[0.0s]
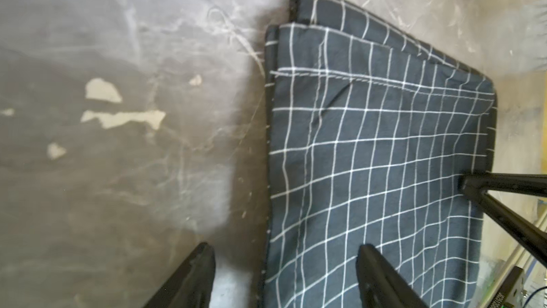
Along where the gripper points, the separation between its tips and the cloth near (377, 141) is 5.8 centimeters.
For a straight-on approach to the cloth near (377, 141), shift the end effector 5.8 centimeters right and 1.8 centimeters up.
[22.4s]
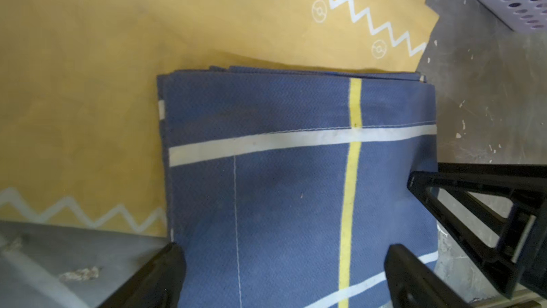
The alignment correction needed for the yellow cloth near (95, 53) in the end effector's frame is 7.8 centimeters left and 7.1 centimeters up.
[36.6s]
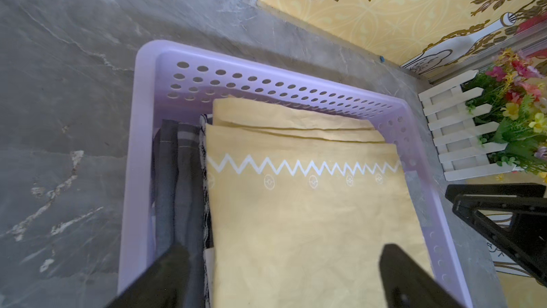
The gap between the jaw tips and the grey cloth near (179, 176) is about 12.4 centimeters.
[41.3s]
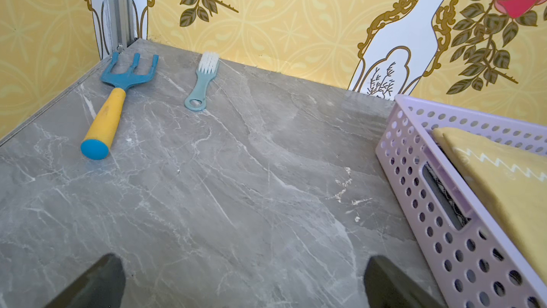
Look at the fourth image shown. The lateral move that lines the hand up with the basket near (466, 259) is 17.7 centimeters right.
